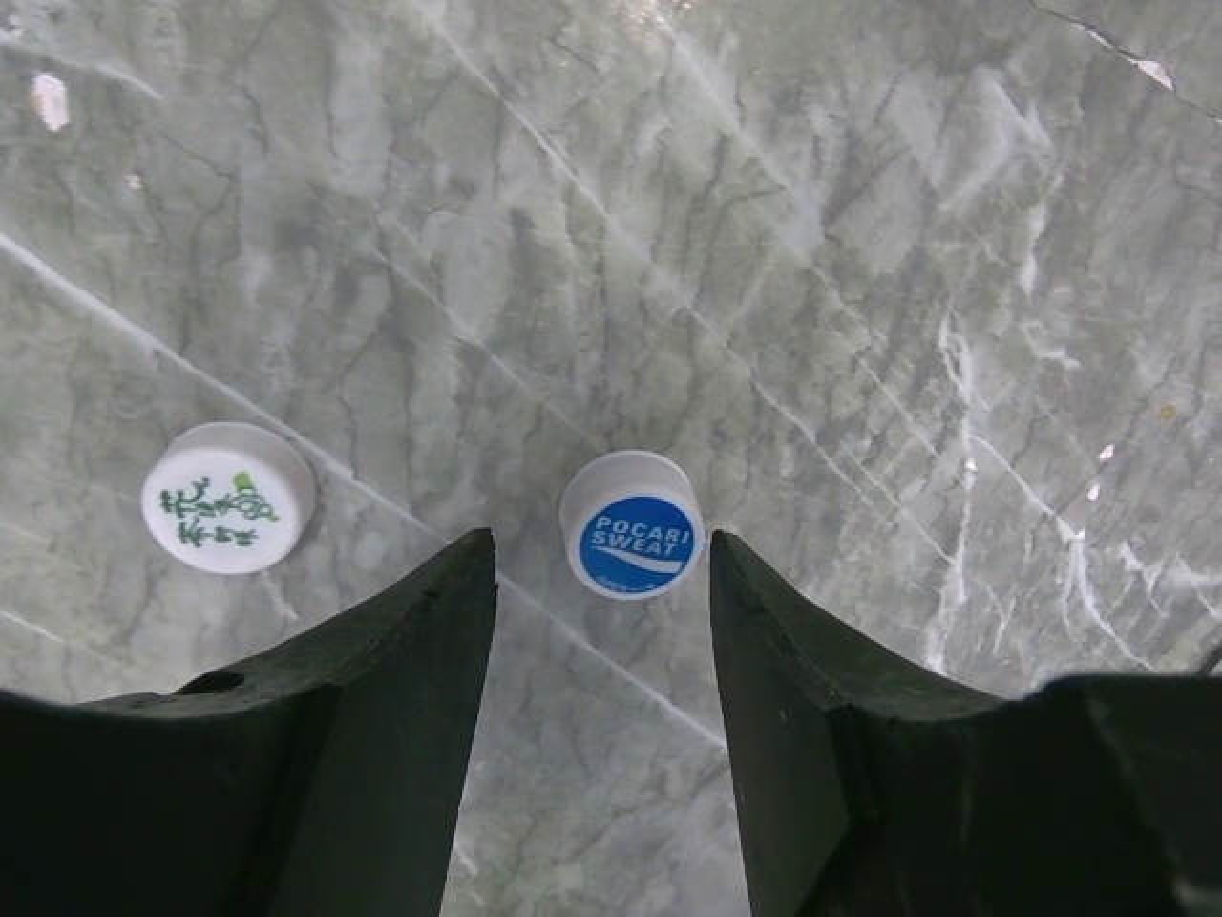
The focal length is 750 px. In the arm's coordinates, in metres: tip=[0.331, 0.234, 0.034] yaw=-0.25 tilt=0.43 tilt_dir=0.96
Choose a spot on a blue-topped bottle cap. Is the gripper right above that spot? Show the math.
Blue-topped bottle cap: pixel (634, 524)
Spot straight below the gripper: (595, 530)
Offset right in the image ≈ 0.008 m
Offset up in the image ≈ 0.001 m
Image right, in the arm's axes = (cos(yaw), sin(yaw)) = (cos(-0.25), sin(-0.25)) = (0.969, -0.247)
Image up, in the arm's axes = (-sin(yaw), cos(yaw)) = (0.247, 0.969)
Move = offset right × image right + offset up × image up = 0.008 × (0.969, -0.247) + 0.001 × (0.247, 0.969) = (0.008, -0.001) m
Target = tip + move = (0.331, 0.234) + (0.008, -0.001) = (0.339, 0.233) m
Length of the move = √(0.008² + (-0.001)²) = 0.008 m
Lined up (within 0.02 m)? 0.008 < 0.02, so yes
